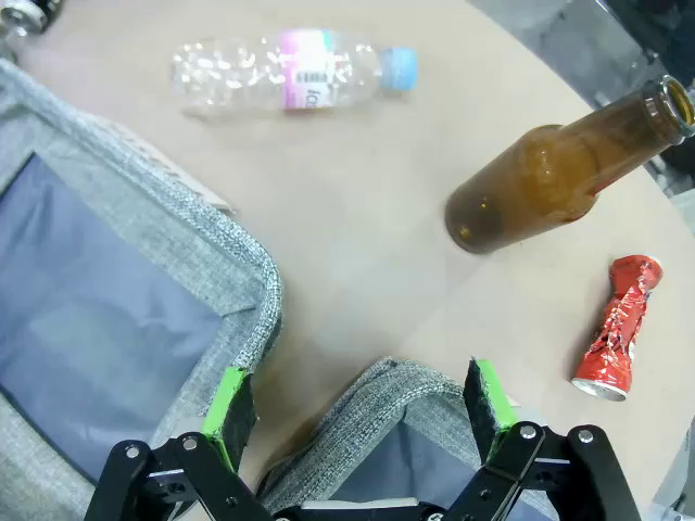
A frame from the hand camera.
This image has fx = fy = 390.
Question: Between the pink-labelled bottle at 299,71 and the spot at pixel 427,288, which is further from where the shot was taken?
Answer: I think the spot at pixel 427,288.

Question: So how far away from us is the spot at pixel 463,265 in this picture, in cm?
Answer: The spot at pixel 463,265 sits about 27.9 cm away.

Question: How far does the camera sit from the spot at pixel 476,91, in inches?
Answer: Approximately 11.9 in.

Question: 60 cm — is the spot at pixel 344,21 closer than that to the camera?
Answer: Yes.

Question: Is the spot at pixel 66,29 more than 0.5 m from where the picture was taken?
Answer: No.

